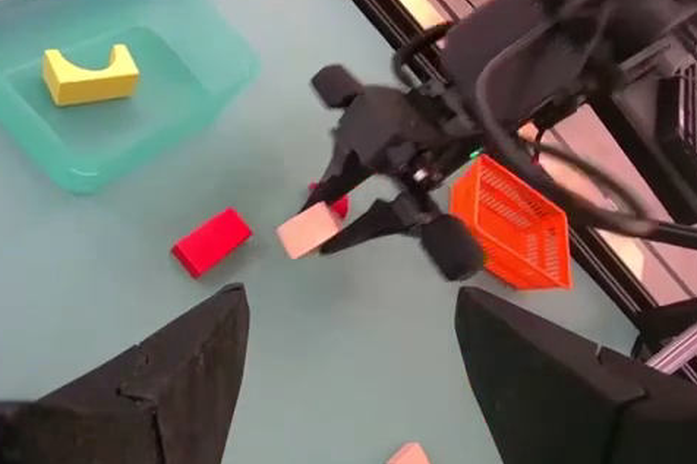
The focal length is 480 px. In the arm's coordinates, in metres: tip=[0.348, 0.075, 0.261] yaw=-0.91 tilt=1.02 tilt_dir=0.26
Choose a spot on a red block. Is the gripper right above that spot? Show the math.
Red block: pixel (221, 234)
Where the gripper would land: (110, 436)
Error right in the picture ≈ 0.049 m
Error up in the picture ≈ 0.149 m
Picture right, in the arm's axes = (cos(yaw), sin(yaw)) = (cos(-0.91), sin(-0.91)) = (0.614, -0.790)
Picture up, in the arm's axes = (-sin(yaw), cos(yaw)) = (0.790, 0.614)
Move = error right × picture right + error up × picture up = 0.049 × (0.614, -0.790) + 0.149 × (0.790, 0.614) = (0.148, 0.053) m
Target = tip + move = (0.348, 0.075) + (0.148, 0.053) = (0.496, 0.128) m
Length of the move = √(0.148² + 0.053²) = 0.157 m
Lined up (within 0.02 m)? 0.157 ≥ 0.02, so no
